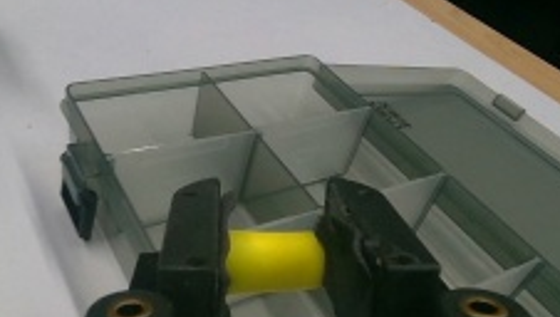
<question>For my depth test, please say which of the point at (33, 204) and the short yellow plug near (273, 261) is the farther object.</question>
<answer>the point at (33, 204)</answer>
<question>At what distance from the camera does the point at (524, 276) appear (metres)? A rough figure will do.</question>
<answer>0.20m</answer>
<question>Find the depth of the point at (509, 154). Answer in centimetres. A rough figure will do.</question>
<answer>33cm</answer>
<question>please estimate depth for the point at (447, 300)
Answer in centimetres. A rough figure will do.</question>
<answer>7cm</answer>
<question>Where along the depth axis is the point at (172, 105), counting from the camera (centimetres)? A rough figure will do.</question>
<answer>25cm</answer>
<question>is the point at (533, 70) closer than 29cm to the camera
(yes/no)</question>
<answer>no</answer>
